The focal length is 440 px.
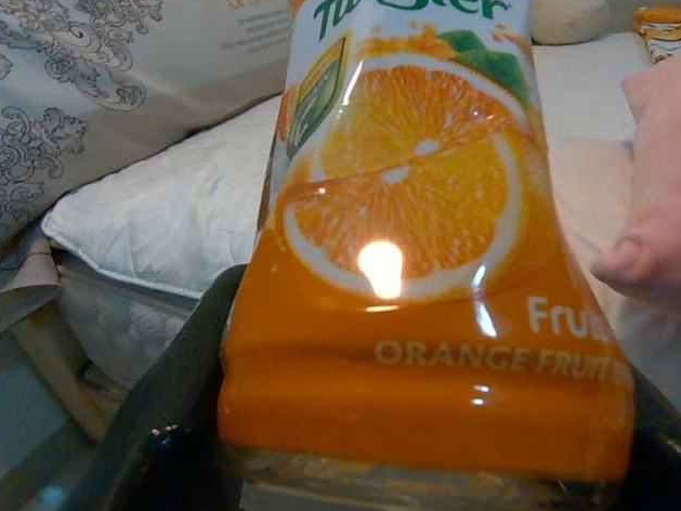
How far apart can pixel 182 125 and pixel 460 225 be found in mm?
896

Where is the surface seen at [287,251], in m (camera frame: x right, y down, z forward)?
(-0.008, -0.001, 0.062)

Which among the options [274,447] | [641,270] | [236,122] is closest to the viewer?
[274,447]

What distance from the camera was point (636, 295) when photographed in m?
0.258

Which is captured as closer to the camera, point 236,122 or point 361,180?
point 361,180

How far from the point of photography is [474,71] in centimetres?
6.7

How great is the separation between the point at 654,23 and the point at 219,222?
44.07 inches

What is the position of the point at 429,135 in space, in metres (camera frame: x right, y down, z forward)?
(0.013, -0.017, 0.064)

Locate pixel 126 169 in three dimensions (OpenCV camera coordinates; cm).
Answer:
(-36.0, -14.5, 73.6)

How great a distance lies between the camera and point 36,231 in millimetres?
621

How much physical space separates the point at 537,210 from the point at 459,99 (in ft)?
0.065

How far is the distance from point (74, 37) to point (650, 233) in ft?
2.646

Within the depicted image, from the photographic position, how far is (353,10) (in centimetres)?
6.9

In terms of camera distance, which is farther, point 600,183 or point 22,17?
point 22,17

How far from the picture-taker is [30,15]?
0.647 metres

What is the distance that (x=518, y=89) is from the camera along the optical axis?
6.8 cm

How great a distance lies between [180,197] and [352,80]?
58.0cm

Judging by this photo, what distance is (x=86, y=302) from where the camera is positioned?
0.594 metres

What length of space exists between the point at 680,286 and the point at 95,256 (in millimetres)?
593

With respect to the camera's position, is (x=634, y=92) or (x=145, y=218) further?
(x=145, y=218)

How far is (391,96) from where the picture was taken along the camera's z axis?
66mm

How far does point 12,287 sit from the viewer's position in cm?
62.5

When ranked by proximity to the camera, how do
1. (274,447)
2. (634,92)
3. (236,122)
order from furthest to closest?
(236,122) → (634,92) → (274,447)
